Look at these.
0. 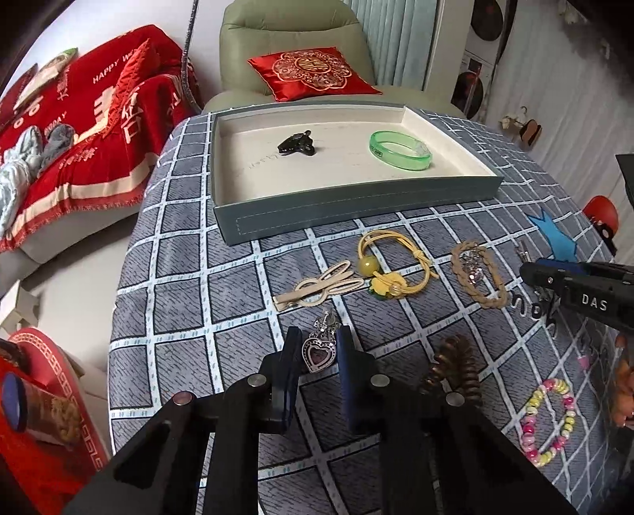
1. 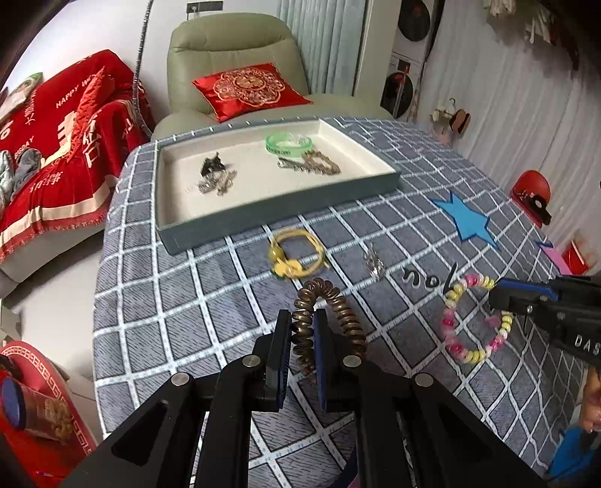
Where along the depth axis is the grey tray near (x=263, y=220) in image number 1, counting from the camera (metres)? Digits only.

0.22

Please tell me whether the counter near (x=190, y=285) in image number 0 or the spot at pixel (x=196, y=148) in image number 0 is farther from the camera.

spot at pixel (x=196, y=148) in image number 0

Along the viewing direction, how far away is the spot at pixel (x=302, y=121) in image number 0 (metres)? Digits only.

0.29

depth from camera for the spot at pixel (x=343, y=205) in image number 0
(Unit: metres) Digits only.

0.17

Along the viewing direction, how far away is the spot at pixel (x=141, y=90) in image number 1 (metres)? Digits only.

0.83

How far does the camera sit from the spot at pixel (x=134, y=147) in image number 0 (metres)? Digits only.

0.52

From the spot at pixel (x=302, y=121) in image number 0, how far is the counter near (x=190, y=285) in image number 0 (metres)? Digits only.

0.27

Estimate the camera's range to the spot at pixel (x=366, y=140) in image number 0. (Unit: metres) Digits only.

0.27

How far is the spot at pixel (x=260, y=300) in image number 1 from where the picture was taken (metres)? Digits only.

0.18

